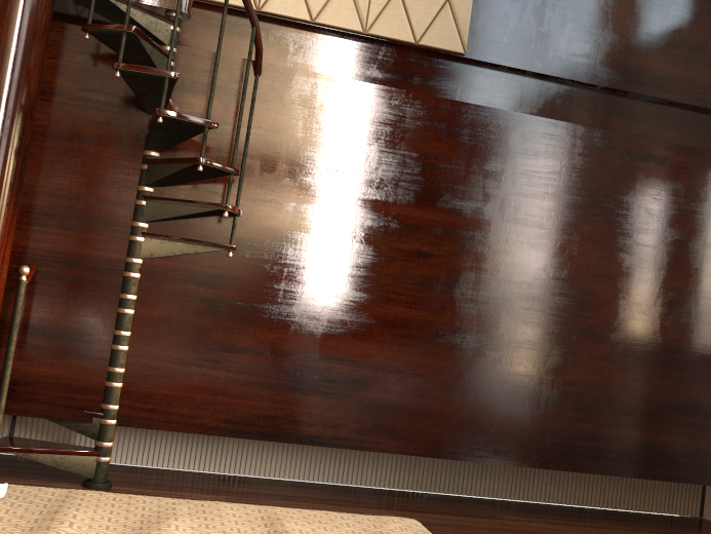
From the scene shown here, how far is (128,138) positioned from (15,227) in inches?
25.1

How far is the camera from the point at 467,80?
5278 mm

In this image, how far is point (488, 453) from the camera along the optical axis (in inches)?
180

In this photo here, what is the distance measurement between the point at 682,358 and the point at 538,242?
1.02 meters

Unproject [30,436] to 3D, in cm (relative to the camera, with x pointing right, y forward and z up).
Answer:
(-163, 469, -85)

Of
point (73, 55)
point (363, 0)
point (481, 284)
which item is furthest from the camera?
point (363, 0)

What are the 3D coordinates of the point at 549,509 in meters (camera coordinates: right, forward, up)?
(1.08, 5.06, -1.34)

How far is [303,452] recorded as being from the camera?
16.3 ft

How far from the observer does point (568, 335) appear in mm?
4668

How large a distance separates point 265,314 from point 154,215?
2.27 ft

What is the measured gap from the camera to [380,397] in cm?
446

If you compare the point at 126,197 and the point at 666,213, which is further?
the point at 666,213

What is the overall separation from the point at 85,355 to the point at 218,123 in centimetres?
121

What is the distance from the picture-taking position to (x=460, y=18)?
5.17 m

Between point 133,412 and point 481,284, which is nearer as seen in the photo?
point 133,412

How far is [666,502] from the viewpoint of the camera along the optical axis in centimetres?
539

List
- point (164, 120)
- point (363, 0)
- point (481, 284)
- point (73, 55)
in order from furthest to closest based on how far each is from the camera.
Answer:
point (363, 0), point (481, 284), point (73, 55), point (164, 120)

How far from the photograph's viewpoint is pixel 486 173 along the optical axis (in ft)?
15.1

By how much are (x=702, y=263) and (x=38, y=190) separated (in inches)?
133

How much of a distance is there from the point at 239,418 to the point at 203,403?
18cm

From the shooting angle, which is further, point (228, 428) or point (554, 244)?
point (554, 244)

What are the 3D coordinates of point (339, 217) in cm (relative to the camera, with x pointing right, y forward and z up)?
(-8, 443, 24)

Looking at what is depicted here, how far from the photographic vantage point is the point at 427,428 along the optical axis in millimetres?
4503
